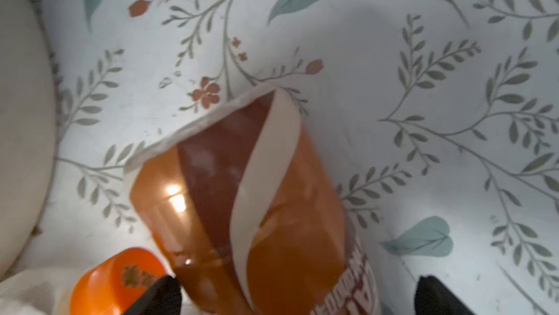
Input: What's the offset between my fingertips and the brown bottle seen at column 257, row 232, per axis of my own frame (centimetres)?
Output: 0.9 left, 3.2 up and 0.7 back
